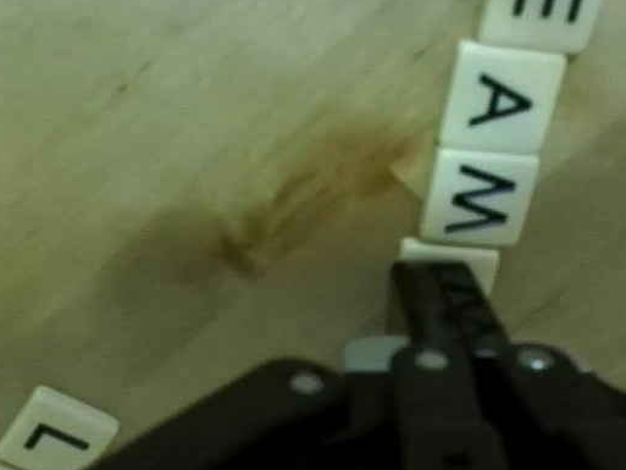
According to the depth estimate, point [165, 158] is 157 mm from the camera.
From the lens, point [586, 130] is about 165 mm away.
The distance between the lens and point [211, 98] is 153 mm.
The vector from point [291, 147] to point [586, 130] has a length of 54 mm.
